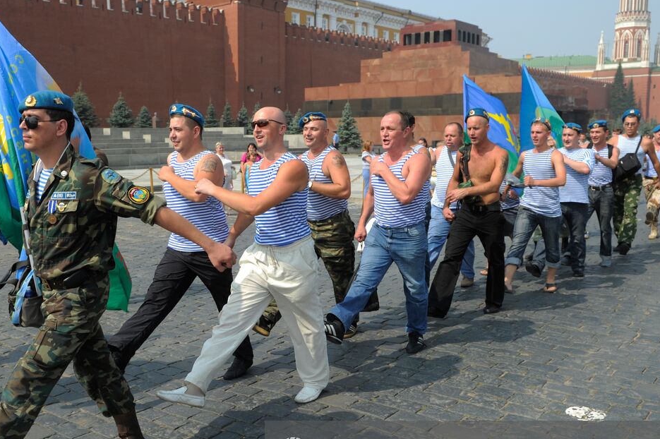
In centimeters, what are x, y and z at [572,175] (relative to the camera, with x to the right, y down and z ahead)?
(248, -45, 751)

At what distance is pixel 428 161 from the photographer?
4.97 m

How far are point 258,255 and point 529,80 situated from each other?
5782 millimetres

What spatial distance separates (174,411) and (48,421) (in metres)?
0.67

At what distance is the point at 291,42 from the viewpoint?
153 ft

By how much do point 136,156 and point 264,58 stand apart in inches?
810

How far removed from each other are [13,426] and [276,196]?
163 cm

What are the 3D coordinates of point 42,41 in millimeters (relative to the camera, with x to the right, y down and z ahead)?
(-13560, -8397, 32341)

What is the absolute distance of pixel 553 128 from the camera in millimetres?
8656

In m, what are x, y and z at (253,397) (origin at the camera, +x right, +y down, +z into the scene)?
(-0.44, 1.03, 3.99)

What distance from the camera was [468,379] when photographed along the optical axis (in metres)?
4.38

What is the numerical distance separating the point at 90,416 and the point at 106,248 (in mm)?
1279

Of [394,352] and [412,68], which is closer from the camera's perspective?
[394,352]

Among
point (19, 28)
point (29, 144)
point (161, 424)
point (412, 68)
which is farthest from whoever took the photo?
point (412, 68)

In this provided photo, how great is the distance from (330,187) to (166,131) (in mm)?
25901

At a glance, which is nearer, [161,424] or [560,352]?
[161,424]

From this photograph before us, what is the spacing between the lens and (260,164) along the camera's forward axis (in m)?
3.91

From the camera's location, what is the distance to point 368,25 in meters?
74.1

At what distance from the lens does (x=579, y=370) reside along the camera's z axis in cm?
458

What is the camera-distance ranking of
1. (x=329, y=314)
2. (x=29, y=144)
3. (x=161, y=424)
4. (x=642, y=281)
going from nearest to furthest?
(x=29, y=144)
(x=161, y=424)
(x=329, y=314)
(x=642, y=281)

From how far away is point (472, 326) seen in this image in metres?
5.67

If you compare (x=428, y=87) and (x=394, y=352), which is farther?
(x=428, y=87)

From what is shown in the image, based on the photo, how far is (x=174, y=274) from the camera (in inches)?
161
